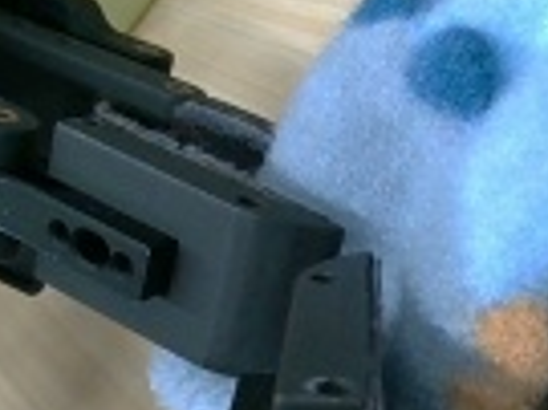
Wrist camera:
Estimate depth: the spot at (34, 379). 25.6 centimeters
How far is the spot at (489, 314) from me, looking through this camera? 8.6 centimeters
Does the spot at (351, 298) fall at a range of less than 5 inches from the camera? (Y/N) Y
